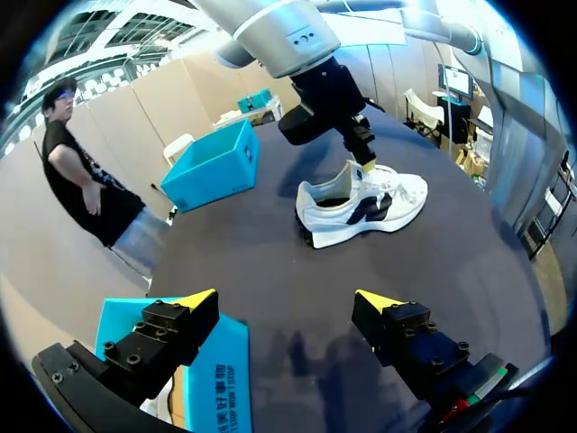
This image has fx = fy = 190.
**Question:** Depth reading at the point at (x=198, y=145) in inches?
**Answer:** about 31.0 in

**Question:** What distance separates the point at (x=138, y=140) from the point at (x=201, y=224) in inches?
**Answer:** about 79.1 in

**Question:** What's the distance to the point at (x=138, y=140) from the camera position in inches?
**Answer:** about 61.3 in

